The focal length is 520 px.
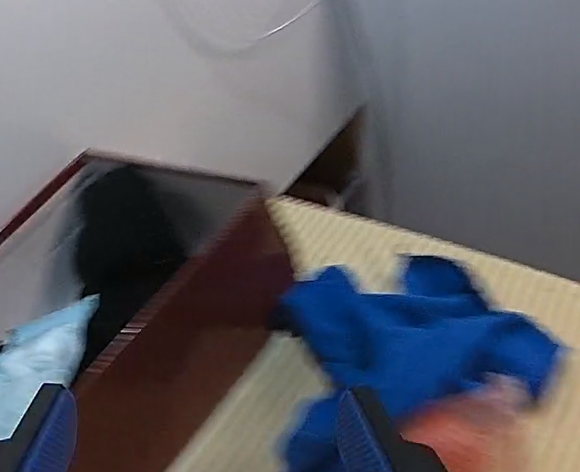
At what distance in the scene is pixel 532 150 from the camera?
0.63 metres

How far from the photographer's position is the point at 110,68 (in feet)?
1.34

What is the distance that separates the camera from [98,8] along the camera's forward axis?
15.04 inches

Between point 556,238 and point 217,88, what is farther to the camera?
point 556,238

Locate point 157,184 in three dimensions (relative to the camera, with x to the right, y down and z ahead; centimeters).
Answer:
(-9.2, -3.6, 35.9)

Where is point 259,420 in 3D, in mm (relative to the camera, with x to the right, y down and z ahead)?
(-16, 109, 300)

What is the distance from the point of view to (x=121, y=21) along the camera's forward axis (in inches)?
15.91

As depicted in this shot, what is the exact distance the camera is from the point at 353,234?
0.40 meters

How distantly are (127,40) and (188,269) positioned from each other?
252 millimetres

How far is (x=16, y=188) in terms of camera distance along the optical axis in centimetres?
36.8

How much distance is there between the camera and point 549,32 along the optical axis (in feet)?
1.69

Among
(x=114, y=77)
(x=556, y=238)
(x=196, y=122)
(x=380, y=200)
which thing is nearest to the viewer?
(x=114, y=77)

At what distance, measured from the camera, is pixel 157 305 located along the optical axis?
0.827 ft

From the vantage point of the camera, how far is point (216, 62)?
1.649ft

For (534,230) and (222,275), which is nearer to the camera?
(222,275)

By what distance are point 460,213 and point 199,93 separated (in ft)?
1.53

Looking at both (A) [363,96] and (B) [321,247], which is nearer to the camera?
(B) [321,247]

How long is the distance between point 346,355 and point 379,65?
520mm

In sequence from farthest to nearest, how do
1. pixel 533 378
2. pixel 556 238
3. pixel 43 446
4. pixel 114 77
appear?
1. pixel 556 238
2. pixel 114 77
3. pixel 533 378
4. pixel 43 446

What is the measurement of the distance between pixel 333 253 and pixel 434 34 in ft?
1.25

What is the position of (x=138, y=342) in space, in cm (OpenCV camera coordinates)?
(-7.3, 5.2, 24.5)

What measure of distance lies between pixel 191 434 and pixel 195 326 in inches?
2.91

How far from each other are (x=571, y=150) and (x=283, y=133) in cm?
36.7
